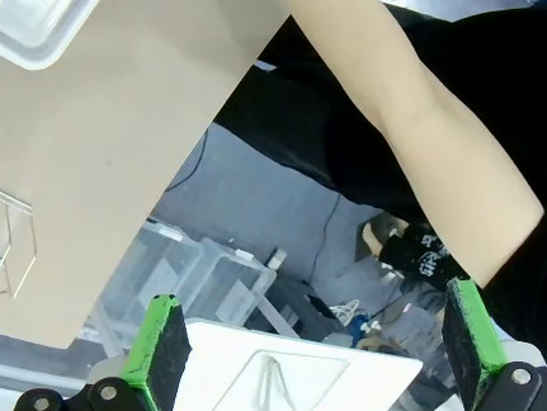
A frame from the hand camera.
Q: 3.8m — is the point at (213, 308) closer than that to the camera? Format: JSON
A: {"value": true}
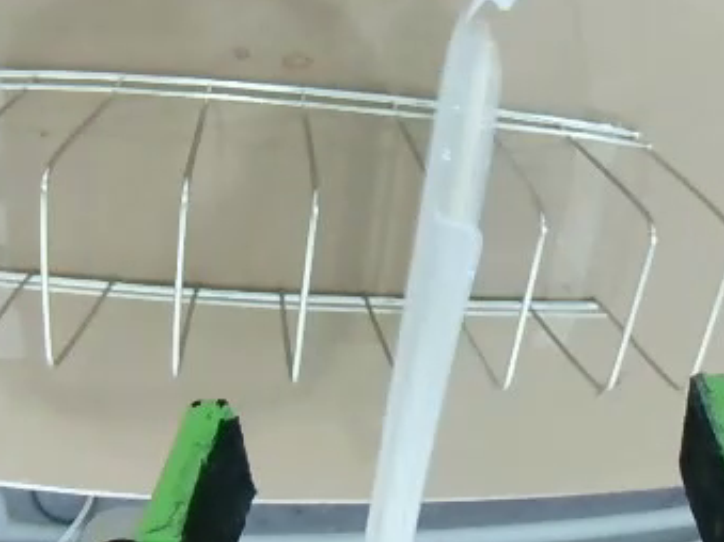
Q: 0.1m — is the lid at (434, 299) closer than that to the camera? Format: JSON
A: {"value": false}
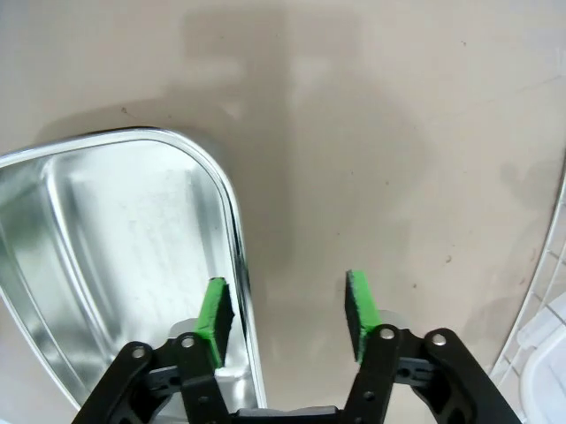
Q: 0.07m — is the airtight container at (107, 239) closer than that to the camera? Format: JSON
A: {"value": false}
